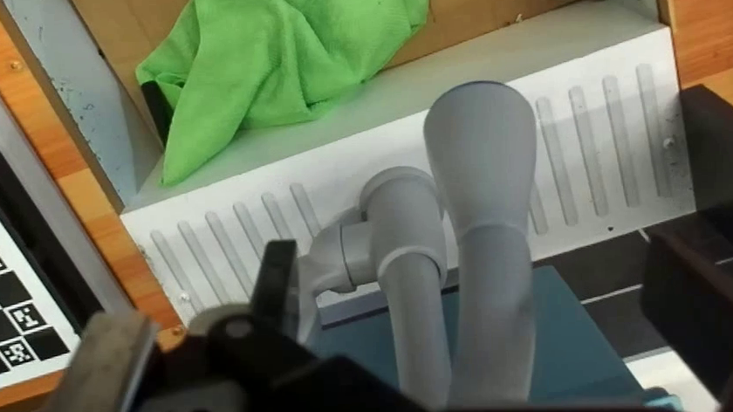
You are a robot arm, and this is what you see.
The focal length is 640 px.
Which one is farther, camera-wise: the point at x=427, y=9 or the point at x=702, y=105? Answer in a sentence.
Checking the point at x=427, y=9 against the point at x=702, y=105, the farther from the camera turns out to be the point at x=427, y=9.
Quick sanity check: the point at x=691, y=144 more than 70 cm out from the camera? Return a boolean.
False
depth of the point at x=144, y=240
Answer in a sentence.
Relative to the camera, the point at x=144, y=240 sits at a depth of 40.2 cm.
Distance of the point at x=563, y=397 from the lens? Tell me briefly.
The point at x=563, y=397 sits 25.3 cm from the camera.
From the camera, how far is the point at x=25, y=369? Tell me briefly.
The depth of the point at x=25, y=369 is 38.7 cm.
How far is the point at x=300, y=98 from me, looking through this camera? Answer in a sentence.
The range from the camera to the point at x=300, y=98 is 40.4 cm.
